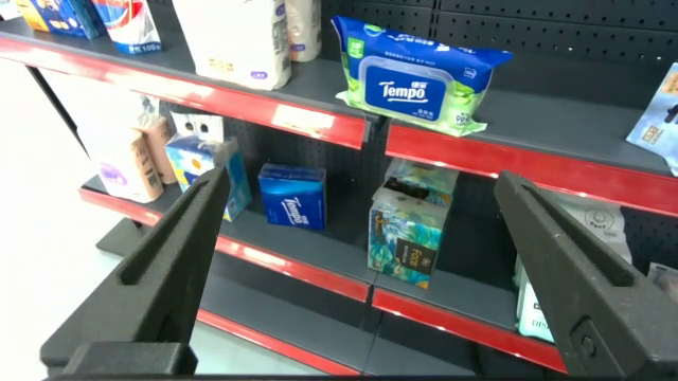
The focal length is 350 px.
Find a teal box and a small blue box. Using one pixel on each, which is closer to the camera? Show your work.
Teal box: pixel (406, 218), depth ≈ 61.3 cm
Small blue box: pixel (292, 184), depth ≈ 77.7 cm
Depths: 61.3 < 77.7
Closer to the camera: teal box
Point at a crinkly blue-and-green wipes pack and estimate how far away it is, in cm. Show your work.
Location: (417, 78)
Edges: (404, 119), (422, 38)
Apparent span = sqrt((422 - 404)^2 + (119 - 38)^2) = 83 px
Physical span ≈ 9.6 cm
Distance from the camera = focal length * physical span / apparent span = 350 * 9.6 / 83 = 40.5 cm
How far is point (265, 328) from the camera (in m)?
1.146
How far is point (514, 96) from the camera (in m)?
0.494
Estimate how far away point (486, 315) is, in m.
0.676
